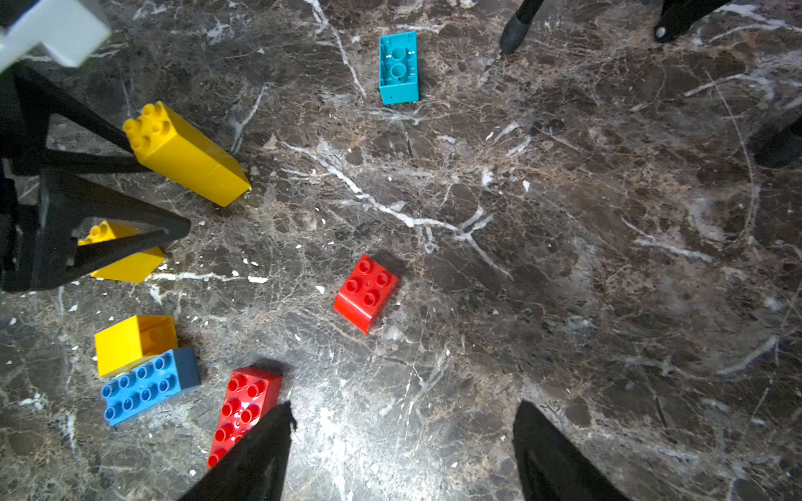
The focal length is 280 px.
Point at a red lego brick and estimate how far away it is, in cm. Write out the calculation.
Pixel: (371, 284)
Edge pixels: (348, 319), (382, 267)
Size in pixels = √((382 − 348)² + (319 − 267)²) = 62 px
Real size ≈ 4.6 cm
Distance = focal length × real size ÷ size in pixels = 280 × 4.6 ÷ 62 = 20.8 cm
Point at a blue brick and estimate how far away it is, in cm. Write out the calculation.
Pixel: (165, 374)
Edge pixels: (139, 365), (157, 402)
Size in pixels = √((157 − 139)² + (402 − 365)²) = 41 px
Real size ≈ 3.1 cm
Distance = focal length × real size ÷ size in pixels = 280 × 3.1 ÷ 41 = 21.2 cm
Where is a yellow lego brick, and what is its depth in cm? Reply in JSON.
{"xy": [171, 147], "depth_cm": 18.9}
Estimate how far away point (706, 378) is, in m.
0.183
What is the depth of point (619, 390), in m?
0.189
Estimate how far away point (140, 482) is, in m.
0.225
